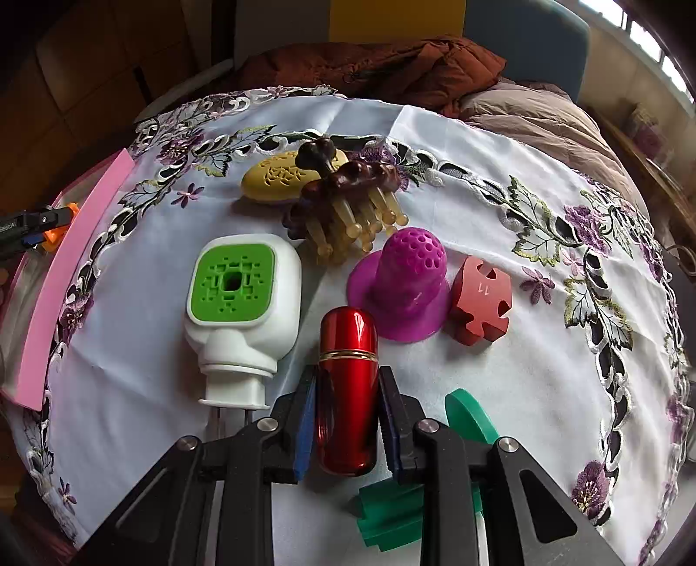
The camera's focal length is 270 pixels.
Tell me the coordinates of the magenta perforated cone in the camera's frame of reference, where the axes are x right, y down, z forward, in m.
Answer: (0.025, -0.007, 0.114)
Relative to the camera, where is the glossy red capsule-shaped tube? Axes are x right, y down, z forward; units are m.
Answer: (0.001, 0.031, 0.103)
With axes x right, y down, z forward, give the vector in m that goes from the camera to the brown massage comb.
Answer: (0.001, -0.047, 0.109)
